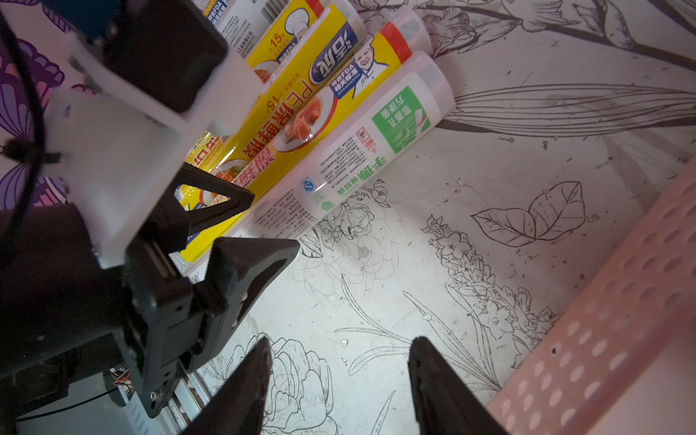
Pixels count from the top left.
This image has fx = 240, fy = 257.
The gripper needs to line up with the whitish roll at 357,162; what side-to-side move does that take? 10 mm to the right to line up with the whitish roll at 357,162.
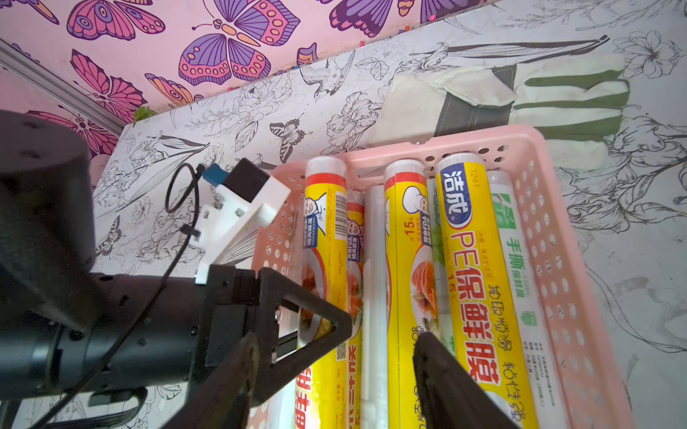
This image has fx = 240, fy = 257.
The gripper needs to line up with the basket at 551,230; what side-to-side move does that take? 153 mm to the right to line up with the basket at 551,230.
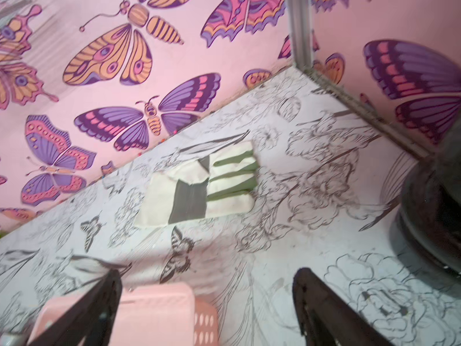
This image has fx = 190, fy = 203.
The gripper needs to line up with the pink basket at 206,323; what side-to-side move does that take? 3 mm to the left to line up with the pink basket at 206,323.
